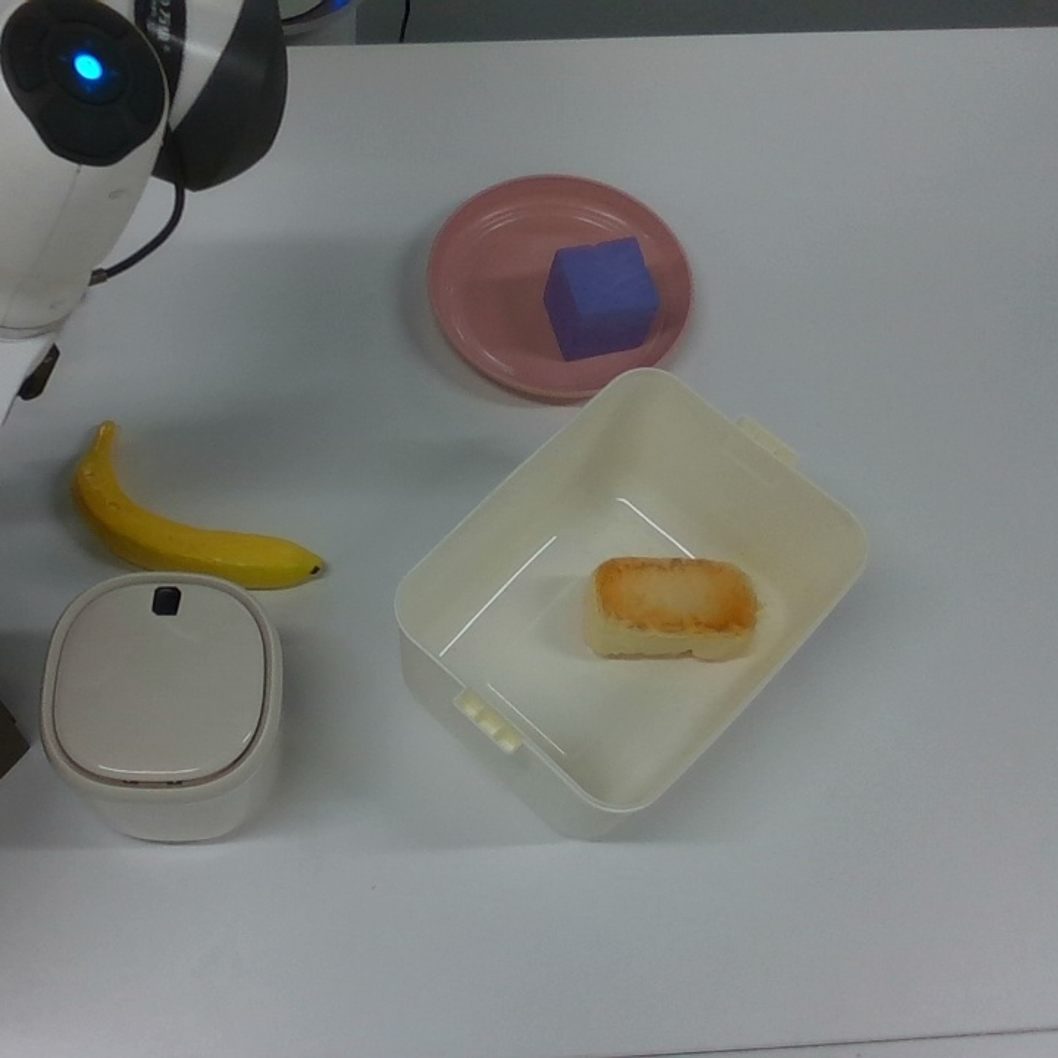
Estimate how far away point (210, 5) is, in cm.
60.8
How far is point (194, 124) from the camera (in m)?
0.62
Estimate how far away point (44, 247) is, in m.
0.55
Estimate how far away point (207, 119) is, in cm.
61.6
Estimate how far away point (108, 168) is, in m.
0.52
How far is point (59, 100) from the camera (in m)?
0.51
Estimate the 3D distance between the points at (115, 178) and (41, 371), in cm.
25.6
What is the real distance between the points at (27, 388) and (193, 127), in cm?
22.7
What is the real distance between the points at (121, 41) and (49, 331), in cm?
15.0
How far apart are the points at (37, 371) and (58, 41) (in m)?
0.28
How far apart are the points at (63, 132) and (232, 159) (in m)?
0.14
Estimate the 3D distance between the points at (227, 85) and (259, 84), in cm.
1.6
